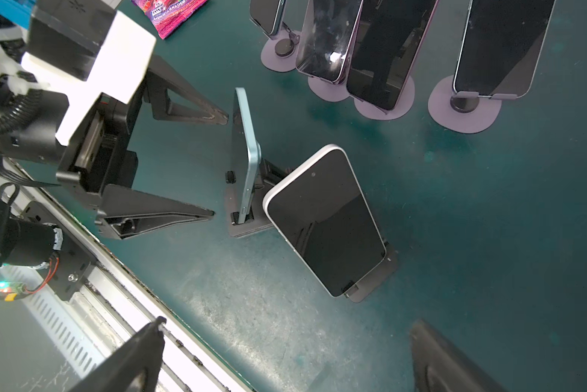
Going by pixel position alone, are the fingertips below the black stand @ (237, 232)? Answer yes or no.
Yes.
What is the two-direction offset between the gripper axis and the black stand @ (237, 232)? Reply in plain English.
Shift 6.5 cm to the left and 12.2 cm down.
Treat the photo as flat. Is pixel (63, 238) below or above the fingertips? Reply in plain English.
In the photo, pixel (63, 238) is above the fingertips.
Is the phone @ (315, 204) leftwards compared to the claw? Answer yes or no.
no
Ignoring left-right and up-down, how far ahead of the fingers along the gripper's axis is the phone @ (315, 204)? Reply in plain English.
Around 10.8 cm forward.
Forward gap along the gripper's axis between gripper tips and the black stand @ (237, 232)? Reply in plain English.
I'd say 23.4 cm.
